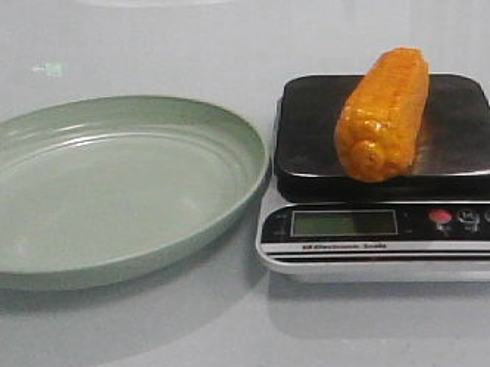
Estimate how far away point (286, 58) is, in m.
0.68
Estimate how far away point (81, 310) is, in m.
0.36
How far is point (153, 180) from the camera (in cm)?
45.0
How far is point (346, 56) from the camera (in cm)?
68.4
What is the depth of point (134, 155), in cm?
48.0
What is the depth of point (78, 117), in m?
0.50
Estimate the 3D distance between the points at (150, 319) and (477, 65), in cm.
39.4
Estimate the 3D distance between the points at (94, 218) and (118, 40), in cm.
34.9
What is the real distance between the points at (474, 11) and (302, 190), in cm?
46.6
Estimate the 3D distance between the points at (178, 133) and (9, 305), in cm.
17.0
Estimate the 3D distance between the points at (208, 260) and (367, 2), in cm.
50.7
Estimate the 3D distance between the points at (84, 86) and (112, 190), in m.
0.20
